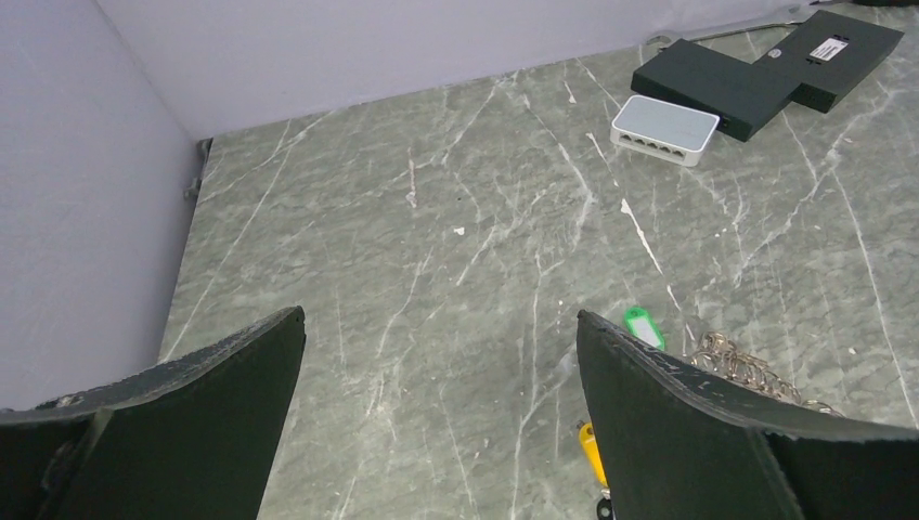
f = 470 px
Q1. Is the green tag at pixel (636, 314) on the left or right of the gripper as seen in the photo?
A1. Right

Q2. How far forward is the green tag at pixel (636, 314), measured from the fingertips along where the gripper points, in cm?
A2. 15.0 centimetres

